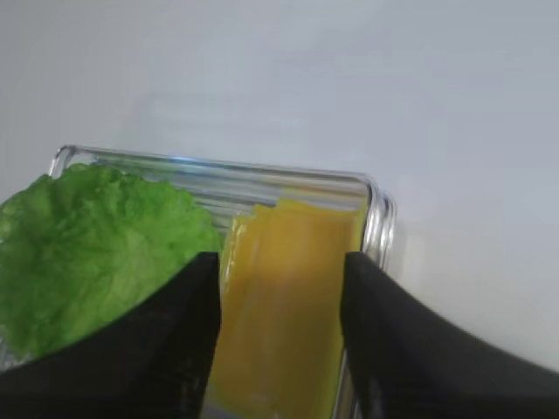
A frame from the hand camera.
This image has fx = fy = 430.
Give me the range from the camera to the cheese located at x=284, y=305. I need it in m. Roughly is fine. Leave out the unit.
0.20
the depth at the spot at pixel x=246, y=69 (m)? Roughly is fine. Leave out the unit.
0.29
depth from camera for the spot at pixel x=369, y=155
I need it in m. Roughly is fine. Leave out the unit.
0.24
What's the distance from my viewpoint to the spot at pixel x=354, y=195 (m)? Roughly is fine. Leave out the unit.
0.18
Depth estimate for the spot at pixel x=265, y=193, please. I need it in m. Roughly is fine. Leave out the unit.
0.23
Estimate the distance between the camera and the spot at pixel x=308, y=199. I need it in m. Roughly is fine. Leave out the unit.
0.21
